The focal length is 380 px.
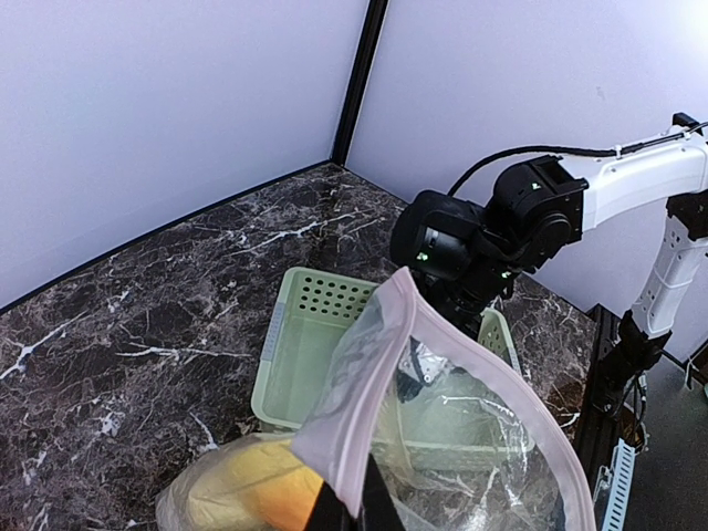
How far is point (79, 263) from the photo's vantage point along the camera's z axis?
1.612ft

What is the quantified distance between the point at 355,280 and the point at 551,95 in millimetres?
538

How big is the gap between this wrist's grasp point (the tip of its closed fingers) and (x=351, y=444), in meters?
0.01

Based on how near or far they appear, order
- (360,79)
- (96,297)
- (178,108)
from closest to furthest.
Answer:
(96,297) → (178,108) → (360,79)

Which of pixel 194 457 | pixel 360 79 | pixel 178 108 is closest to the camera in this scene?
pixel 194 457

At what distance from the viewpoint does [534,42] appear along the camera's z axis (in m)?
0.58

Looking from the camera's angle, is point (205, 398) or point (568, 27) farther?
point (568, 27)

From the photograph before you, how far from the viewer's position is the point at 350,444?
0.08 m

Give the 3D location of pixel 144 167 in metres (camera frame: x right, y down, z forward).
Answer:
(-0.310, -0.154, 0.518)

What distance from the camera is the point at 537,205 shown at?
275mm

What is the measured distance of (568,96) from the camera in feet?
1.93

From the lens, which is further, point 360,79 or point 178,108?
point 360,79

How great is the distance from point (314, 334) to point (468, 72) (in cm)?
60.6

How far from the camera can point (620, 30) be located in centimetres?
46.6

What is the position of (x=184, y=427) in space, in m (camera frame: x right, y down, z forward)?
(-0.171, 0.171, 0.356)

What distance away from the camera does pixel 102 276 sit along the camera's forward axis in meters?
0.47

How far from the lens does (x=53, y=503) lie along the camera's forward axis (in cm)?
24.4

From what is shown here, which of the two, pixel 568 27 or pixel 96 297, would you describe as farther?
pixel 568 27

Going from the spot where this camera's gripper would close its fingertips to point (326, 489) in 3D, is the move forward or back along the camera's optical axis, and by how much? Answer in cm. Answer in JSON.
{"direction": "back", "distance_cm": 2.0}

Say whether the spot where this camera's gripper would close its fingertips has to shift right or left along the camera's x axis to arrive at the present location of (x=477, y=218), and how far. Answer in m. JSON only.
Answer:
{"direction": "right", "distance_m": 0.113}

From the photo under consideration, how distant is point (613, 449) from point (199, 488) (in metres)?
0.57

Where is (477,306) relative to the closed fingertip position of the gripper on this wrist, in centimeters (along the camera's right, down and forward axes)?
(12.8, -1.5, 26.5)

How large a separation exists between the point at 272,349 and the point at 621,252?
28.14 inches

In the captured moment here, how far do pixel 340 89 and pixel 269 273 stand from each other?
0.50 metres

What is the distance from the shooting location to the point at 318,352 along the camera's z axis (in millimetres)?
471

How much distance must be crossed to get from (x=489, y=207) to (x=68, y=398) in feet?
1.62

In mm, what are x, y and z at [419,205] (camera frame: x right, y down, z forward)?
(64, -53, 319)
